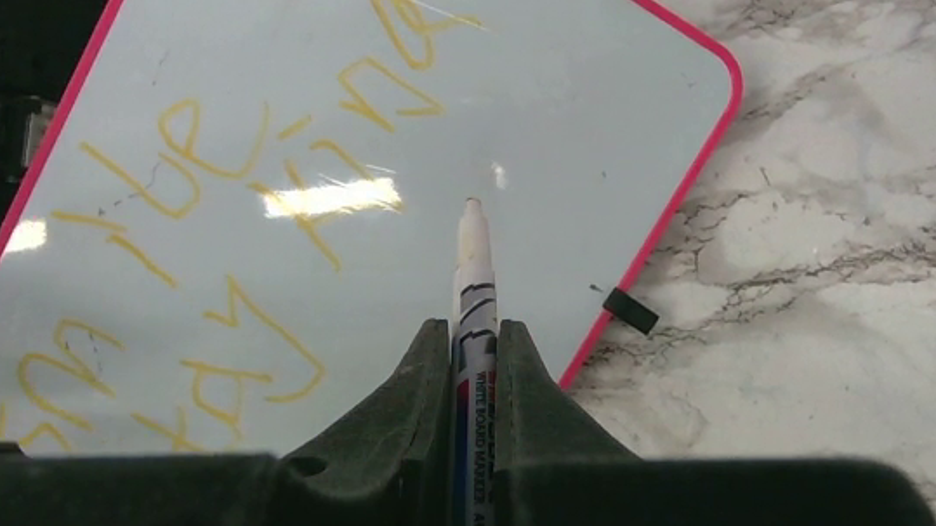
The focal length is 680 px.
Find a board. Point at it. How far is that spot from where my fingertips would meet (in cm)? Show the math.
Where the fingertips would meet: pixel (482, 337), depth ≈ 14.9 cm
Board: pixel (341, 47), depth ≈ 34.1 cm
Ahead = object depth - fingertip depth = 34.1 - 14.9 = 19.2 cm
Right of the fingertips ≈ -7.8 cm
Down from the fingertips ≈ -11.9 cm
Total distance = sqrt(ahead^2 + right^2 + down^2) = sqrt(19.2^2 + (-7.8)^2 + (-11.9)^2) = 23.9 cm
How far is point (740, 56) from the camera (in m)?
0.389
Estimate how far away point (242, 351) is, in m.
0.365
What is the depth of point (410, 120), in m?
0.349
